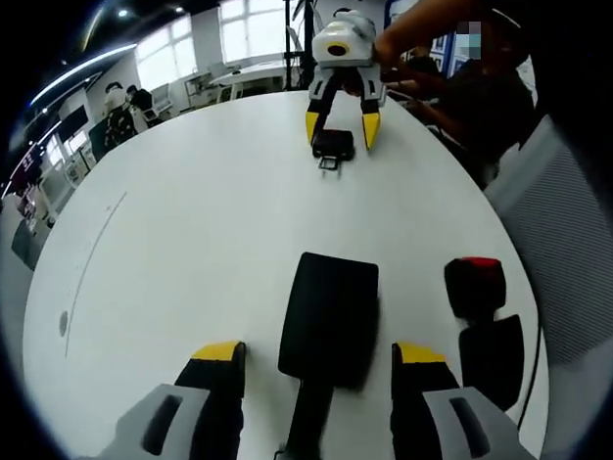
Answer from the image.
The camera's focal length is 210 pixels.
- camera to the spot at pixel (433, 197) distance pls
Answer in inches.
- The spot at pixel (433, 197) sits about 8.3 in away.
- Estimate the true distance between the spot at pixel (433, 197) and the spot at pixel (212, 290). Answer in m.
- About 0.250 m.
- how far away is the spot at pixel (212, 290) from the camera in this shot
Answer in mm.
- Depth: 150 mm.
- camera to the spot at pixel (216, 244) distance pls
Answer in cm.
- Estimated at 17.8 cm.
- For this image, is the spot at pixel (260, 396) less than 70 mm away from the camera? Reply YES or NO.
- NO
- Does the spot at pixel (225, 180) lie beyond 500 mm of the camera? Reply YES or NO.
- NO
